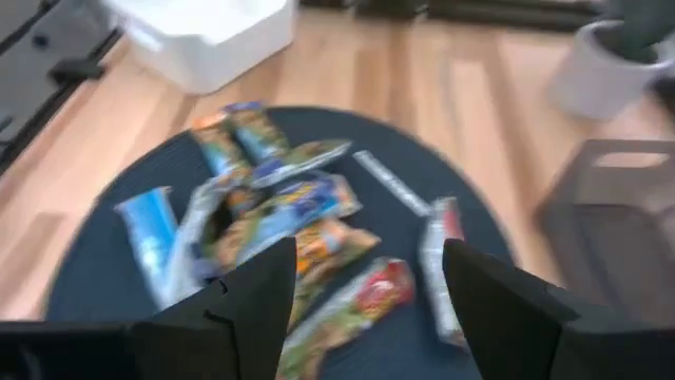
Is the camera more than 10 centimeters away from the spot at pixel (143, 193)?
Answer:
Yes.
What's the range from the camera to the spot at pixel (615, 61)? Measure in cm. Leave out the unit.
Answer:
37.0
Range to the spot at pixel (71, 71)? Measure in cm. Leave out the unit.
Answer:
40.9
Need to know the nearer one: the spot at pixel (416, 151) or the spot at pixel (312, 338).
Answer:
spot at pixel (312, 338)
